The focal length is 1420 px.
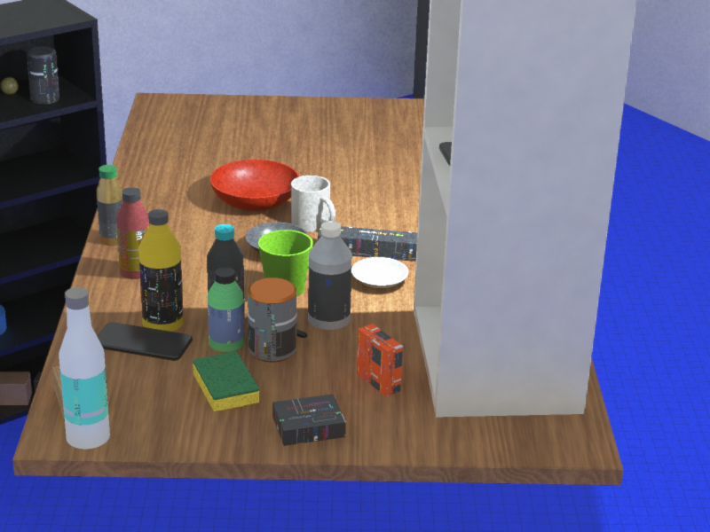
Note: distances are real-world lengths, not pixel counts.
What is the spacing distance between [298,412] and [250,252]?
0.528 meters

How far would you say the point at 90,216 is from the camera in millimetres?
3556

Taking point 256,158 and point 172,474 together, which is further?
point 256,158

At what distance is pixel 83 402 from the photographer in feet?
6.283

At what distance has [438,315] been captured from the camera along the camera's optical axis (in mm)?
2258

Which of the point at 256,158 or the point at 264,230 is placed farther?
the point at 256,158

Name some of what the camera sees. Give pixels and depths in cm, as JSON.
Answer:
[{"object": "mug", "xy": [311, 202], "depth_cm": 250.4}, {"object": "bottle", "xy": [161, 275], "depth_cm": 217.2}]

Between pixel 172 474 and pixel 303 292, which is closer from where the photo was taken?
pixel 172 474

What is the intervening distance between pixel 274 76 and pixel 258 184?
2488 mm

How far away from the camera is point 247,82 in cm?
503.9

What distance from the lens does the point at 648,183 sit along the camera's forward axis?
16.048 feet

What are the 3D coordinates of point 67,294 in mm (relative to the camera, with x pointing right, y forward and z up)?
(-378, 1862, -38)

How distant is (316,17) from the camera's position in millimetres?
5105

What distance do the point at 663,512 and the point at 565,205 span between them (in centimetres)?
163.7

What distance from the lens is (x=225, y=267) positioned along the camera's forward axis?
215.3 cm

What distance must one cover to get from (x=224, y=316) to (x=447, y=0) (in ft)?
1.891

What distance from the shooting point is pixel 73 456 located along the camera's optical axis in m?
1.938

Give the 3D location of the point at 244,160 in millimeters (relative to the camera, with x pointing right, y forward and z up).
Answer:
(-208, 2674, 198)
